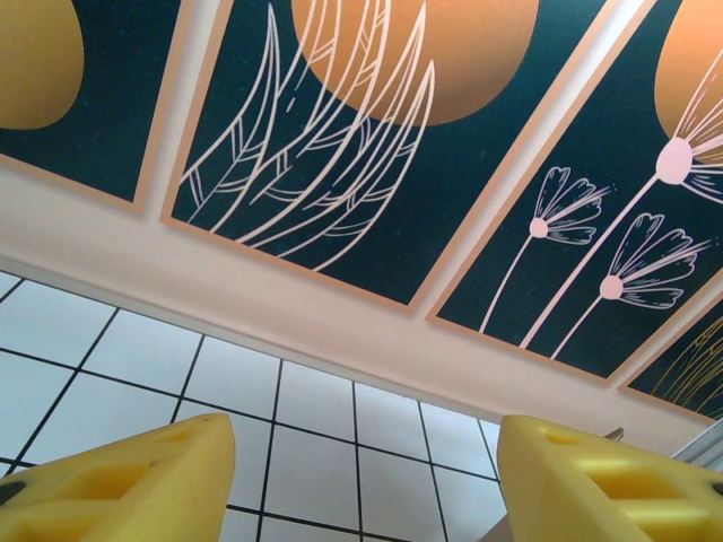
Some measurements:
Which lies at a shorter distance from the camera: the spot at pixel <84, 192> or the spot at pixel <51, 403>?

the spot at pixel <51, 403>

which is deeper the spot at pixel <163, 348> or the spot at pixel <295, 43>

the spot at pixel <163, 348>

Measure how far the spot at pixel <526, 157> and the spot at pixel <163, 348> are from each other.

0.452 m

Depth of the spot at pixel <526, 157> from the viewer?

0.485 m

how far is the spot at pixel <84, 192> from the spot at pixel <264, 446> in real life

0.333 m

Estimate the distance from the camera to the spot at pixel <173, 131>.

0.451 m

